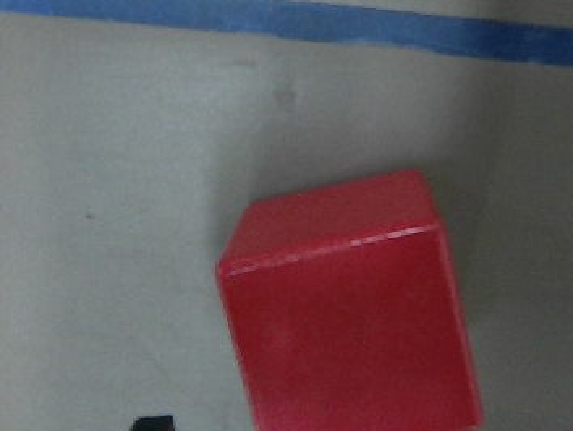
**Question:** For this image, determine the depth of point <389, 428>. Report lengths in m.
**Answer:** Looks like 0.164 m.

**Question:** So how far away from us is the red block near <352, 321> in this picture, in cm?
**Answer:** That's 15.8 cm.

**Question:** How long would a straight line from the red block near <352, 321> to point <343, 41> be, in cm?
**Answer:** The distance is about 7.3 cm.

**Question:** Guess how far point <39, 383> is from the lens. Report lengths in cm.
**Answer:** It's about 22.3 cm away.

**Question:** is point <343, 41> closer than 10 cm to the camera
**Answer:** no

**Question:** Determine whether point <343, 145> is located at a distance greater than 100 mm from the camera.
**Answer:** yes

